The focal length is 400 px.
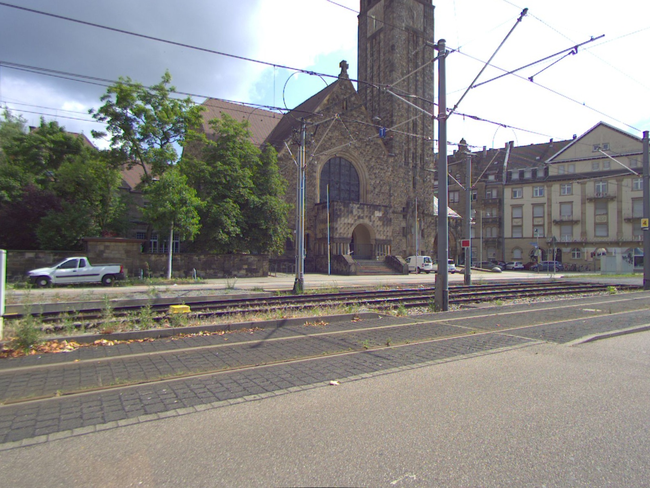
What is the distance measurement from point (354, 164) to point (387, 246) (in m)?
9.96

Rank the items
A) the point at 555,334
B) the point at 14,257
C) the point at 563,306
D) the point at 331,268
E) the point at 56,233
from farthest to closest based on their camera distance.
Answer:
the point at 331,268 → the point at 56,233 → the point at 14,257 → the point at 563,306 → the point at 555,334

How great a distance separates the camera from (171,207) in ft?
77.4

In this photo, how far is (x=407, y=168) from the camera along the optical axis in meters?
48.9

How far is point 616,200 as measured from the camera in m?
66.3

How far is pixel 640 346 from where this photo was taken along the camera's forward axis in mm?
6281

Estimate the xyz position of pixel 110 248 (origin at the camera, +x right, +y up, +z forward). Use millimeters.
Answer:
(-13731, -284, 25595)

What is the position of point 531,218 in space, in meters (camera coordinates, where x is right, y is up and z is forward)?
(37.77, 4.51, 73.10)

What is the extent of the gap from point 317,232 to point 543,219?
5121 centimetres

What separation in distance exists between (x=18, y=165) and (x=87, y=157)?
653 cm

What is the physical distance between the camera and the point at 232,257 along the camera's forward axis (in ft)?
98.2

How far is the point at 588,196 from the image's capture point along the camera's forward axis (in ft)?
224

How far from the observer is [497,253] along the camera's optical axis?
2992 inches

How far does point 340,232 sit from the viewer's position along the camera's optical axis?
38904 millimetres

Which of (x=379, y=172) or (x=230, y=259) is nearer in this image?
(x=230, y=259)

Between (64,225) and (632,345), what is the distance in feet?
96.1

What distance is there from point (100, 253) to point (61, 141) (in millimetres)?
11724

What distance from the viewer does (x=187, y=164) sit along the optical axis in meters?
29.9

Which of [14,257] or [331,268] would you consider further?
[331,268]

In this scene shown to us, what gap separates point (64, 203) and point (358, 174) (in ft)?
94.7

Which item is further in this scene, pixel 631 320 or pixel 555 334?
pixel 631 320

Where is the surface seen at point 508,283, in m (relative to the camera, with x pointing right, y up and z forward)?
(9.72, -2.00, 21.16)

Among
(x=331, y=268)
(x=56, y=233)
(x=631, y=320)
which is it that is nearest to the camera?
(x=631, y=320)
